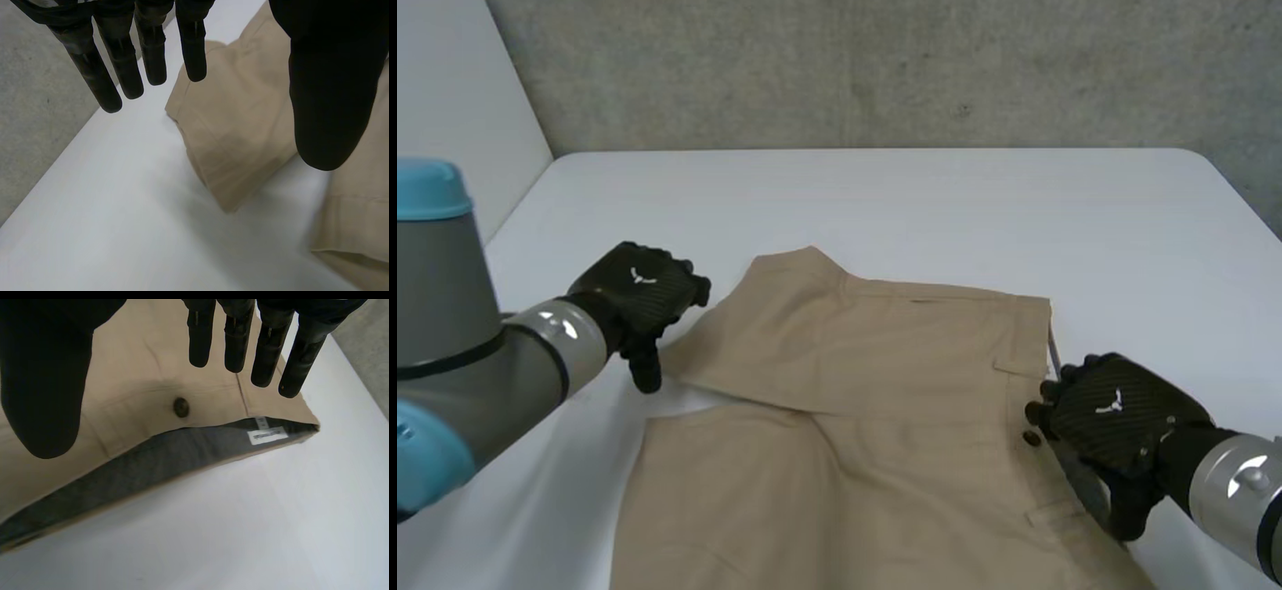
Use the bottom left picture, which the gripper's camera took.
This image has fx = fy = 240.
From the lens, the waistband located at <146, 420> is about 0.191 metres away.
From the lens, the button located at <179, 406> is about 0.217 metres away.
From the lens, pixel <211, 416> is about 0.239 metres away.
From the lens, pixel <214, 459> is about 0.225 metres away.
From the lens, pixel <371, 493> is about 0.380 metres away.
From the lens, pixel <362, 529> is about 0.324 metres away.
